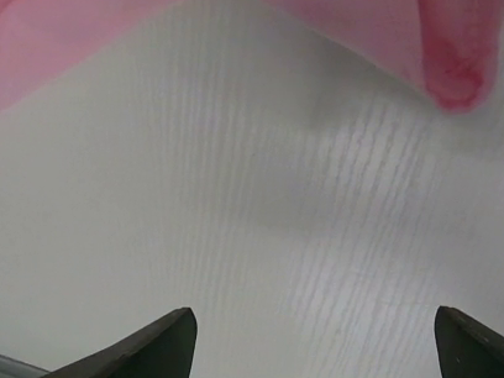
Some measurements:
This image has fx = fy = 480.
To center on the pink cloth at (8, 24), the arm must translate left.
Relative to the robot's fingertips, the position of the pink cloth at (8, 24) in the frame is higher.
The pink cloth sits 0.20 m from the camera.
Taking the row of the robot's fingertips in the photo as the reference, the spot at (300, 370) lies below it.
